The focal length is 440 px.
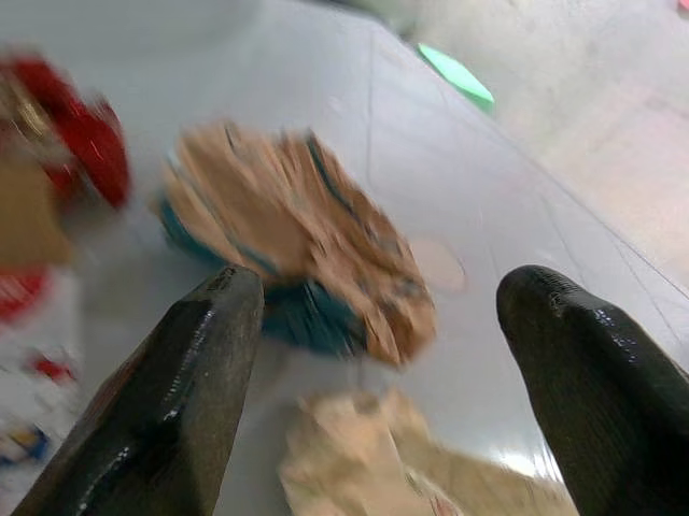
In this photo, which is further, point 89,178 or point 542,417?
point 89,178

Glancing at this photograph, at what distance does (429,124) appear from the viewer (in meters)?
0.470

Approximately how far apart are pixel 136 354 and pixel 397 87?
1.616 feet

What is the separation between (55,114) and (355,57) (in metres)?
0.403

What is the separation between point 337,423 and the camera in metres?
0.155

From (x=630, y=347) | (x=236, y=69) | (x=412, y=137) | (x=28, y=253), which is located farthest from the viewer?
(x=412, y=137)

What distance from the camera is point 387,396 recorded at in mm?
182

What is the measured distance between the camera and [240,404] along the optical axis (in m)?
0.086

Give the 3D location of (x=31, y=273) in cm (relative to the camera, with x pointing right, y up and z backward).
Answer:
(-8.4, -0.5, -11.7)

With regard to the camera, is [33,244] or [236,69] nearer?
[33,244]

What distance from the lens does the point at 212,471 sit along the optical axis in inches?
2.73

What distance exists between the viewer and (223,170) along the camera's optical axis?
17.6cm

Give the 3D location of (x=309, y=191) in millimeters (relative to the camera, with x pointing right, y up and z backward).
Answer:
(-17, 30, -212)

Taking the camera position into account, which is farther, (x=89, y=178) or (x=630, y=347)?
(x=89, y=178)

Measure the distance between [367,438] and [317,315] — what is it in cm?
4.8

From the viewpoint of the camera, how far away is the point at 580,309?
75 mm

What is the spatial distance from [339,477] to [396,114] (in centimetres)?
37.3

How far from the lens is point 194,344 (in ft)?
0.215

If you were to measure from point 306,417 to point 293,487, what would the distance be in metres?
0.027

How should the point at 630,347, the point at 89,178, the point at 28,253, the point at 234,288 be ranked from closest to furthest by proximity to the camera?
the point at 630,347
the point at 234,288
the point at 28,253
the point at 89,178

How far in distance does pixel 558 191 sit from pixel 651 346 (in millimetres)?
532

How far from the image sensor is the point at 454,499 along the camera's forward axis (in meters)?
0.164

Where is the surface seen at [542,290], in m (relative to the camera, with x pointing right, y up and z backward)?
(0.039, -0.007, -0.086)
